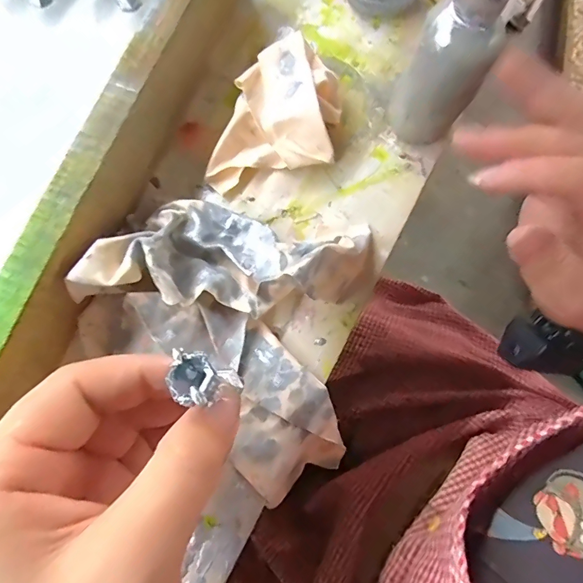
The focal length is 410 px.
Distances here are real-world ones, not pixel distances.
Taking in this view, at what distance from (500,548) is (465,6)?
0.237 metres

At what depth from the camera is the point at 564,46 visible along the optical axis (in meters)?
1.330

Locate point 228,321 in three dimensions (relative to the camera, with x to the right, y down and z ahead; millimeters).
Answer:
(-32, 15, 204)

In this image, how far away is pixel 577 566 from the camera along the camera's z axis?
156mm

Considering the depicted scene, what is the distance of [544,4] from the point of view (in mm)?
1276

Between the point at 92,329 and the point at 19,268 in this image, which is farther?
the point at 92,329

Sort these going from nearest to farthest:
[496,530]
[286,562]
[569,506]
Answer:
[569,506] < [496,530] < [286,562]

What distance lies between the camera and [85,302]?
0.691ft

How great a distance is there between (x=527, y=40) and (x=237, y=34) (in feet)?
4.694

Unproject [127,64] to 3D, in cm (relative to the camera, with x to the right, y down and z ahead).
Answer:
(-8.2, -11.4, 20.5)

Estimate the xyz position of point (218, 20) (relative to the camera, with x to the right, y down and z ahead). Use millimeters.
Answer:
(-43, -158, 237)

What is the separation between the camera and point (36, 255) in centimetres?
17.8

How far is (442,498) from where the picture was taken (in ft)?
0.880

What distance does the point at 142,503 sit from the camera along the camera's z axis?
0.107m

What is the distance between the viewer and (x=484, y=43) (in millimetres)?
176

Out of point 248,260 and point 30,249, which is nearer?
point 30,249

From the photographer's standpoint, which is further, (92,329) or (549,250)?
(92,329)

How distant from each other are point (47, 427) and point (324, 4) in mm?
290

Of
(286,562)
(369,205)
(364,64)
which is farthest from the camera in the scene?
(286,562)

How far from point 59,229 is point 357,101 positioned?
0.183m

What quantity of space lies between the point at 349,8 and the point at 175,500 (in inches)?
11.70

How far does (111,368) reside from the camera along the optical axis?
0.128m

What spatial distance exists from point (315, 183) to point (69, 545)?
0.198 meters
